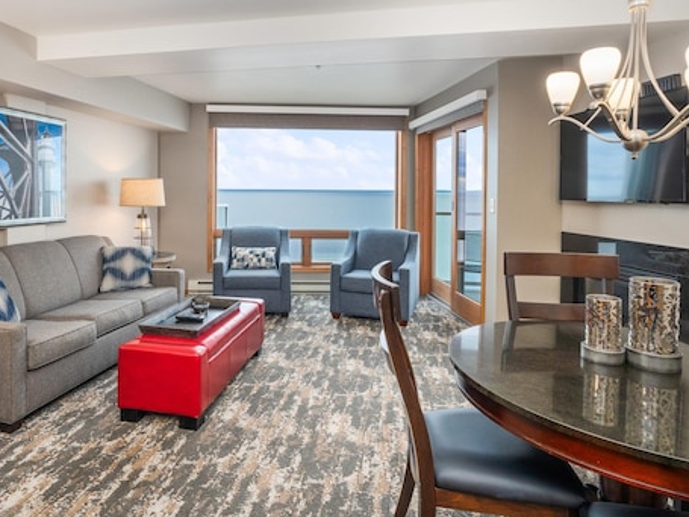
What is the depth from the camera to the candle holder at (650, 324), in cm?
146.7
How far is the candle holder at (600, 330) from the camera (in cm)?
153.3
